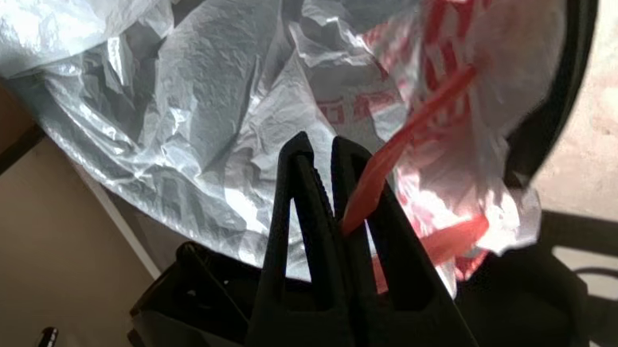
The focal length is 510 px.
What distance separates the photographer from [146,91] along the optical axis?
297 millimetres

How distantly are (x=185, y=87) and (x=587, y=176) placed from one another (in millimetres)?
371

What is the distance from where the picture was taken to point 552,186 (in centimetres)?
49.4

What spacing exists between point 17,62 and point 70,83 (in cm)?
2.9

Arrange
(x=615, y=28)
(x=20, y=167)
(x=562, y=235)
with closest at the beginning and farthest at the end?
(x=615, y=28), (x=562, y=235), (x=20, y=167)

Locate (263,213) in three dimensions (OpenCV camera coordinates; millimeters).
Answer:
(-24, 21, 267)

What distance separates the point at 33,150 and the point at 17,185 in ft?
0.20

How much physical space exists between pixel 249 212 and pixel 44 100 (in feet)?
0.42

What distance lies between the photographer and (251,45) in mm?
311

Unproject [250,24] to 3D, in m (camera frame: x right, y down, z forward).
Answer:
(-0.037, -0.093, 0.316)

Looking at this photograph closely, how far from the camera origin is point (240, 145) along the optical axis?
0.953ft

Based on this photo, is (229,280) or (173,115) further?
(229,280)

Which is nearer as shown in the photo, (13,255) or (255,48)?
(255,48)

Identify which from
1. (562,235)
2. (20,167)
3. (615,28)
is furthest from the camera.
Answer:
(20,167)

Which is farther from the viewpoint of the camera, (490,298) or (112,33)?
(490,298)

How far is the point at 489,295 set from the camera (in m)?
0.54

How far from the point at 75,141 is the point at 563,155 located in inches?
15.90

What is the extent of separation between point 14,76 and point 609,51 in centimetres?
40.6

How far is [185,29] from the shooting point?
309 millimetres

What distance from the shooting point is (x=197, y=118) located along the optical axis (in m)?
0.29

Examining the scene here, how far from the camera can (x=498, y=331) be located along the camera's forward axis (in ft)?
1.67

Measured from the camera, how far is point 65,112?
0.28 meters

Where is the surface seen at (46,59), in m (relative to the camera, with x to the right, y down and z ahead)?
(-0.136, -0.059, 0.258)
